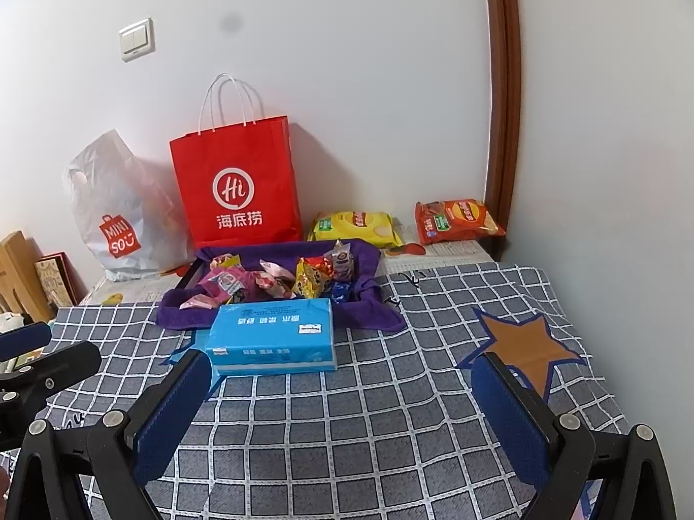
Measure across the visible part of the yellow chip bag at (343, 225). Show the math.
True span ≈ 17.4 cm
Opposite edges: (314, 222), (397, 232)
Span in the image = sqrt((397 - 314)^2 + (232 - 222)^2) = 84 px
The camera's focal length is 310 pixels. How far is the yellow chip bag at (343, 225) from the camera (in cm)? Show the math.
Distance from the camera = focal length * true span / span in the image = 310 * 17.4 / 84 = 64.2 cm
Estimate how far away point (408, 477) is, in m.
0.24
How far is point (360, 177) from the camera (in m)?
0.68
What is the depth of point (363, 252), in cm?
57.1
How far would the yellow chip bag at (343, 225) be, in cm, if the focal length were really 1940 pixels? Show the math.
Distance from the camera = focal length * true span / span in the image = 1940 * 17.4 / 84 = 401.9 cm
